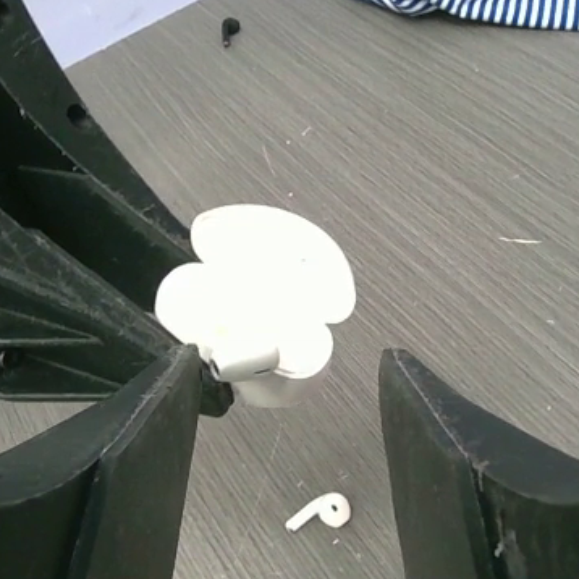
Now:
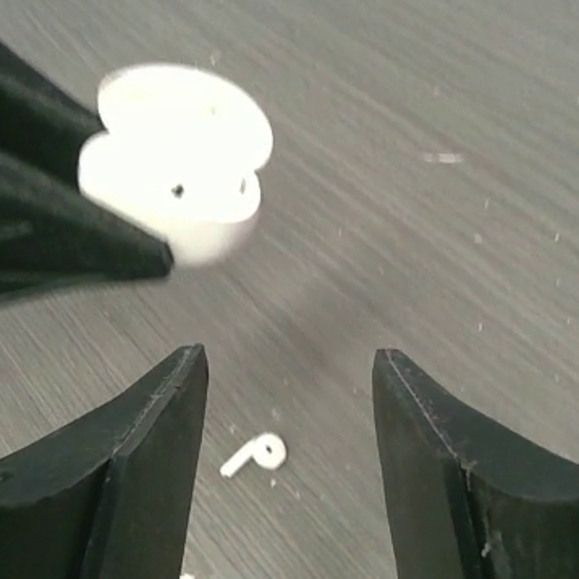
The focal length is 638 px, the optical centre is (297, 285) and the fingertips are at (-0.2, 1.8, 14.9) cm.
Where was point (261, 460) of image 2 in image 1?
[326, 517]
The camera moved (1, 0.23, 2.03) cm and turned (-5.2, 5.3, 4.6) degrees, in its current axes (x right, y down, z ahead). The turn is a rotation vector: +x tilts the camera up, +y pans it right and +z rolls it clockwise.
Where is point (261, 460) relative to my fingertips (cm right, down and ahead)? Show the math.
Match in image 1: (326, 517)
Lens distortion: small
Corrected for the turn = (326, 517) rotated by (5.2, -5.3, -4.6) degrees = (283, 453)
Shift in x = 283 − 261 = 22 px
Pixels from centre = 283 − 297 = -14 px
Depth = (focal length × move right − pixels from centre × move ahead) / shift = (638 × 1 − (-14) × 2.03) / 22 = (638 − (-28.42)) / 22 = 666.42 / 22 = 30.3 cm
Right of the camera = (x − centre x) × depth / focal length = (261 − 297) × 30.3 / 638 = -1.7 cm
Down from the camera = (y − centre y) × depth / focal length = (460 − 285) × 30.3 / 638 = 8.3 cm
Offset = (right, down, depth) − fingertips = (-1.7, 8.3, 30.3) − (-0.2, 1.8, 14.9) = (-1.5, 6.5, 15.4) cm
If I closed now, would that point be between the fingertips? no
